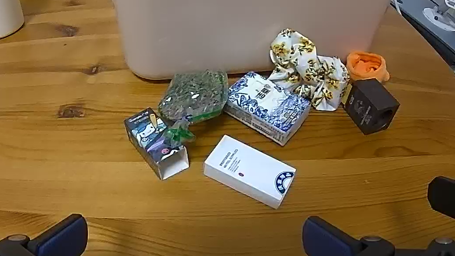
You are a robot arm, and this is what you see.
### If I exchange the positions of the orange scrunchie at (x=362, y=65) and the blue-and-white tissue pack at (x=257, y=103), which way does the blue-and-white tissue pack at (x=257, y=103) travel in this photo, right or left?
right

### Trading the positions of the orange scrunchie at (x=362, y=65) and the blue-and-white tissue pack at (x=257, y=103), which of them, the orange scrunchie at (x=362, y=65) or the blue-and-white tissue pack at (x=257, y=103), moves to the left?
the orange scrunchie

